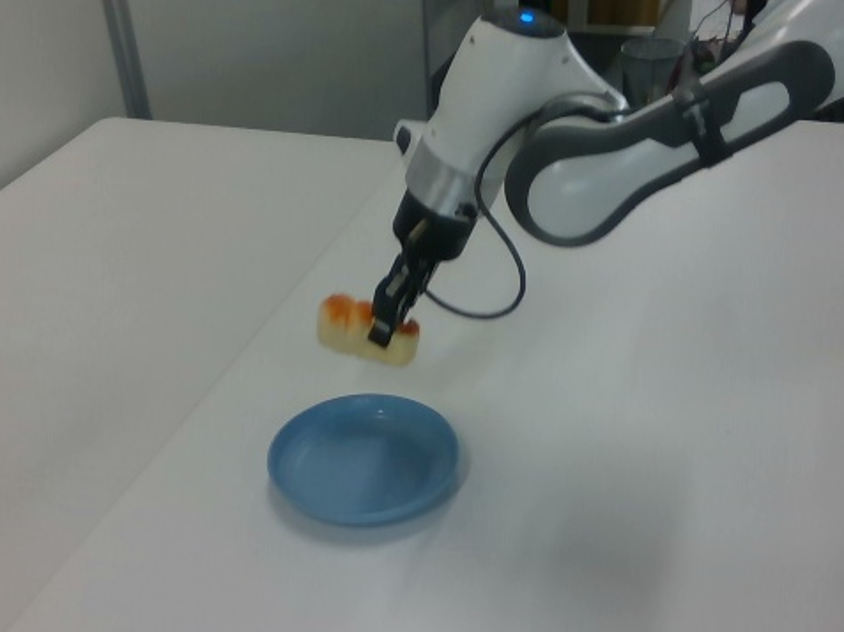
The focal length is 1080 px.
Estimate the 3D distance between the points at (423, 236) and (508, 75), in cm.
17.8
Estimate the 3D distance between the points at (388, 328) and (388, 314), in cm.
3.6
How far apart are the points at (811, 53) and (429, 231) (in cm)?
36.1
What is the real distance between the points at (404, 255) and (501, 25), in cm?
23.6
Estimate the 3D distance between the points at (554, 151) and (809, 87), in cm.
19.2
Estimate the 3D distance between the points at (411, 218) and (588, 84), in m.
0.202
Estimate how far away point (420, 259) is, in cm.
103.3
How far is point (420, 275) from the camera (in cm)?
105.8
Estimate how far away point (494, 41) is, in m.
0.893
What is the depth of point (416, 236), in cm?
101.7
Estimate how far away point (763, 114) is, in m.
0.816
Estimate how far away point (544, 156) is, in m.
0.856
